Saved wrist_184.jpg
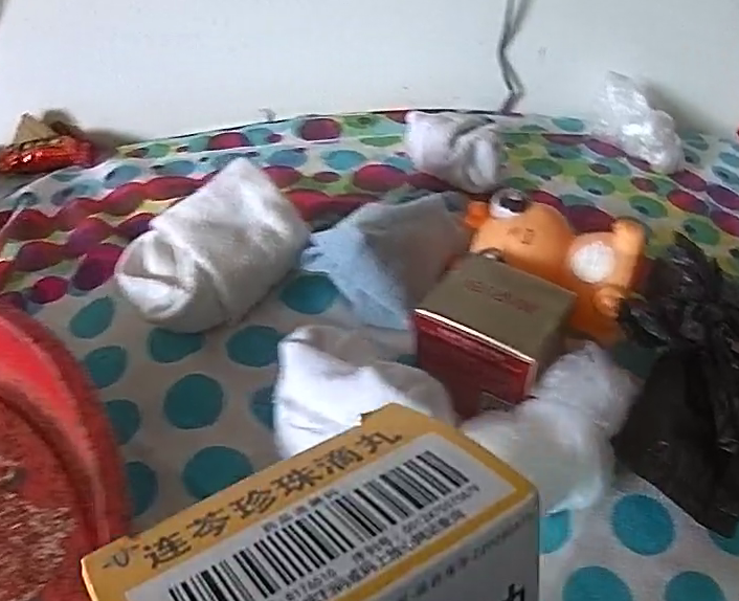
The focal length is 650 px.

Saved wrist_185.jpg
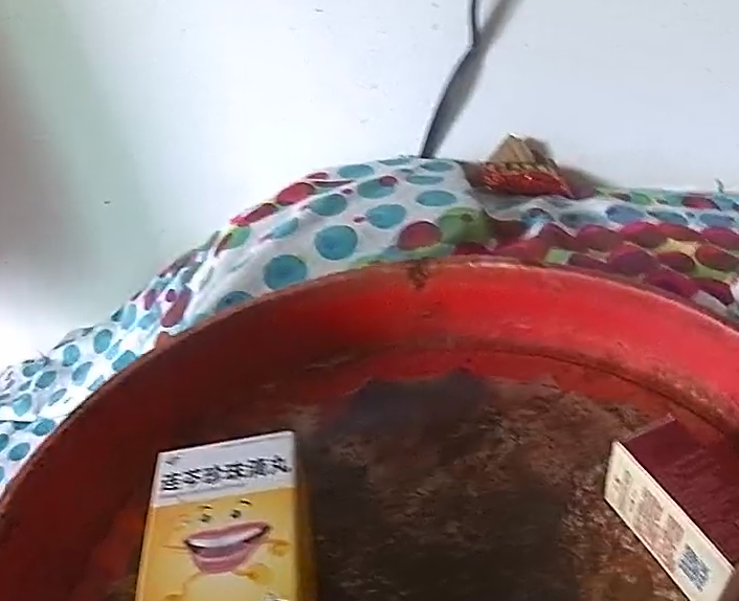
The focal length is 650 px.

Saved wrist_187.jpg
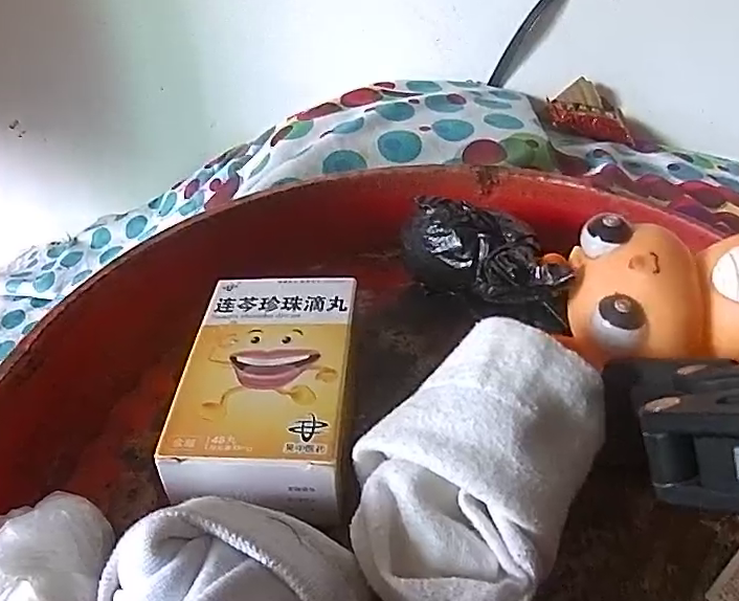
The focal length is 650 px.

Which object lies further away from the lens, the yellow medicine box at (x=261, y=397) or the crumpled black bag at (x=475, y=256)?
the crumpled black bag
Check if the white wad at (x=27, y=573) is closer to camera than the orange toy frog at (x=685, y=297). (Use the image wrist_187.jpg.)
yes
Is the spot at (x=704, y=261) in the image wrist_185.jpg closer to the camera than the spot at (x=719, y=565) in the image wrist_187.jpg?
no
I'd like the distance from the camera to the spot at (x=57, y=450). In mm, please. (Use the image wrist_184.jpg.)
222 mm
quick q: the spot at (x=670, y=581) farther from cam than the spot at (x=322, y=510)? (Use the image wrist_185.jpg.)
no
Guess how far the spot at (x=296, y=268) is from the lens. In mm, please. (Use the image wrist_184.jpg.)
283 mm
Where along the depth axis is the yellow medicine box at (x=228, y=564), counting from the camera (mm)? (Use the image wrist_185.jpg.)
175 mm
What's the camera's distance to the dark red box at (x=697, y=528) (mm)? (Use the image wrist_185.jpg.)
167 mm
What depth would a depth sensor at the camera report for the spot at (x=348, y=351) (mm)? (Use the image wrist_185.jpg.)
305 mm
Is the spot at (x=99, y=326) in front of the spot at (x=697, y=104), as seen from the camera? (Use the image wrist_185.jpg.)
no
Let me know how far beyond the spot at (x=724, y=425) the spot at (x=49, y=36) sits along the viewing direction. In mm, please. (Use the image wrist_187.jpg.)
404 mm
